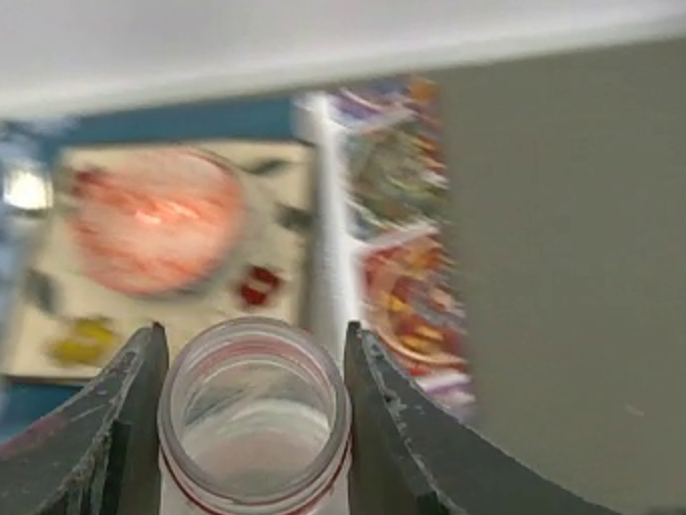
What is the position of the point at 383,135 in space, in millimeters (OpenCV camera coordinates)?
(31, -97, 630)

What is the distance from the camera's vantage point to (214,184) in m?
0.56

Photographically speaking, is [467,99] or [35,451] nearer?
[35,451]

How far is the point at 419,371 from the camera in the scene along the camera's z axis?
0.52 meters

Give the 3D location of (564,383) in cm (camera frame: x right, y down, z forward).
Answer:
(14.0, 8.0, 51.4)

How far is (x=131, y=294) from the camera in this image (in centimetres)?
56.0

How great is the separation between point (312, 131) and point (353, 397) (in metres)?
0.53

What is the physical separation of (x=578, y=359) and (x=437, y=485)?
0.47 metres

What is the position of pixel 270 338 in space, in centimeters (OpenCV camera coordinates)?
(-1.1, 1.3, 12.3)

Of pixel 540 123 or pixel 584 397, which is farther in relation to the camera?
pixel 540 123

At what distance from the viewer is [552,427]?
500 millimetres

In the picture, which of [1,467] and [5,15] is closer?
[1,467]

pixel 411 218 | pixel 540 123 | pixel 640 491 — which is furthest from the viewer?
pixel 540 123

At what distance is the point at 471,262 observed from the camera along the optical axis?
568mm

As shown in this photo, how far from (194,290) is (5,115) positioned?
29.2 centimetres

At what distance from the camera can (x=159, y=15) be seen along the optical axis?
2.144 feet

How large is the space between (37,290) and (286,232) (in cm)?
18.8

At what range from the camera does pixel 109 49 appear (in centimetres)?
67.7

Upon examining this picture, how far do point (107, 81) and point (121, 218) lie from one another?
203 millimetres

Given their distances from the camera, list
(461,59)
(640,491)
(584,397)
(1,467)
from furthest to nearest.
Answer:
(461,59), (584,397), (640,491), (1,467)

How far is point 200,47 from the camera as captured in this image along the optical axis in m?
0.68

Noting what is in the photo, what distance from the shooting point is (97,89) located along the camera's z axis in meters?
0.71

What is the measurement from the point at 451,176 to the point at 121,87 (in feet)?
1.03
